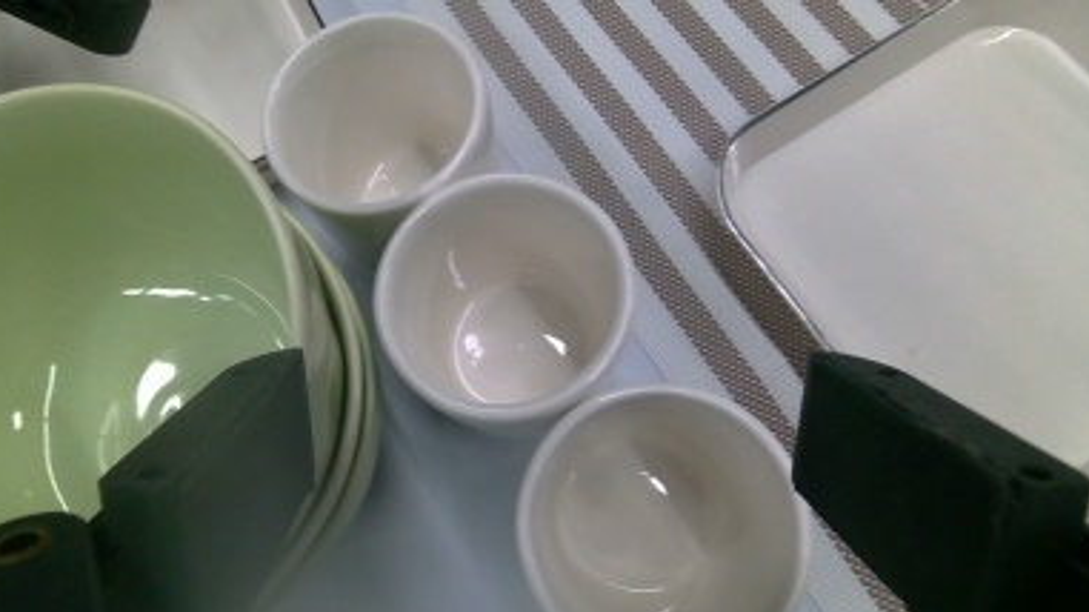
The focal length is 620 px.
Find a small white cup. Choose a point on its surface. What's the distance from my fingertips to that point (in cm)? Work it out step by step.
Where the fingertips would meet: at (545, 377), depth ≈ 11.2 cm
Small white cup: at (664, 516), depth ≈ 19.2 cm
Ahead = object depth - fingertip depth = 19.2 - 11.2 = 8.0 cm
Right of the fingertips ≈ 4.3 cm
Down from the fingertips ≈ 4.8 cm
Straight-line distance = sqrt(ahead^2 + right^2 + down^2) = sqrt(8.0^2 + 4.3^2 + 4.8^2) = 10.3 cm
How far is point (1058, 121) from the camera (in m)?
0.21
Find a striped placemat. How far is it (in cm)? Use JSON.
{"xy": [630, 81], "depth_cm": 23.7}
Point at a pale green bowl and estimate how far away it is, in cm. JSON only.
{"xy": [104, 273], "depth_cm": 17.8}
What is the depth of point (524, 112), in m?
0.24
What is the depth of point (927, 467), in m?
0.07
